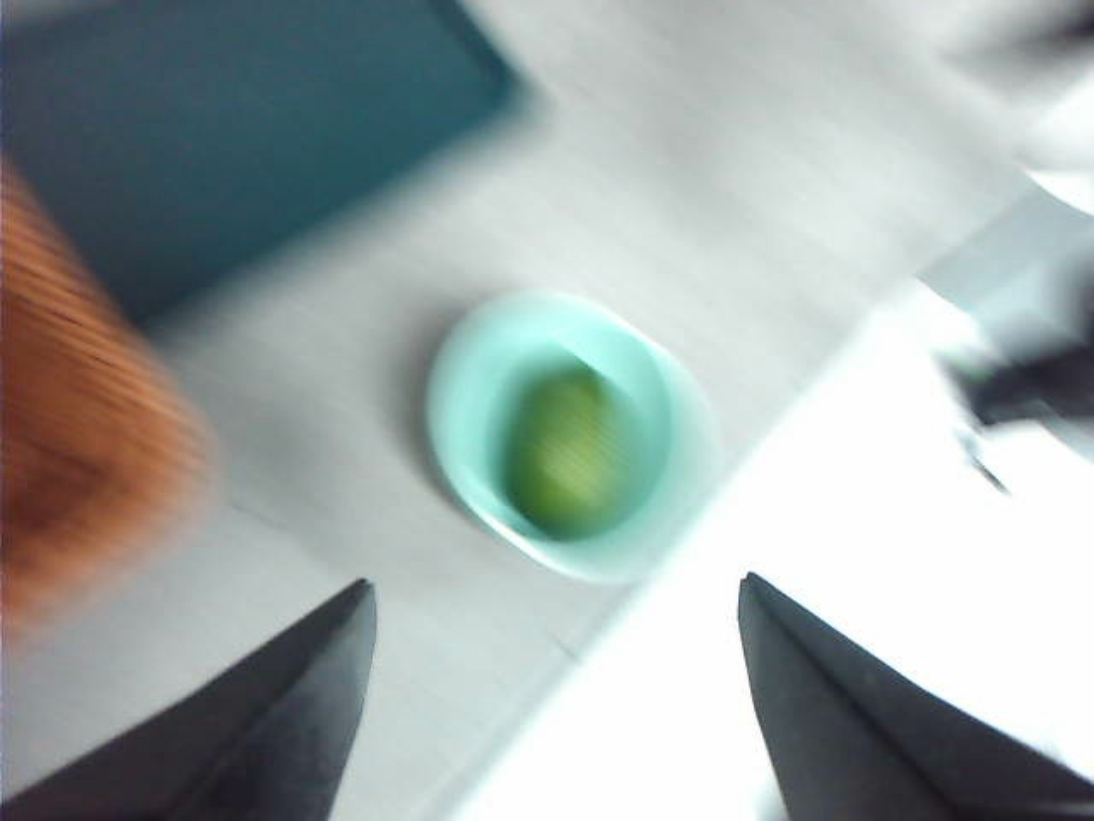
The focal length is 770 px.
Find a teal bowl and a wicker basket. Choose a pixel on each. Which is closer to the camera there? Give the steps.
Teal bowl: at (636, 366), depth ≈ 38.2 cm
Wicker basket: at (105, 460), depth ≈ 29.1 cm
Compare the depths: 29.1 < 38.2
Closer to the camera: wicker basket
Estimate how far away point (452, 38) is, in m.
0.433
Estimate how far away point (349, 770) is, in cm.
31.7
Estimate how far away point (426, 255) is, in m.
0.391
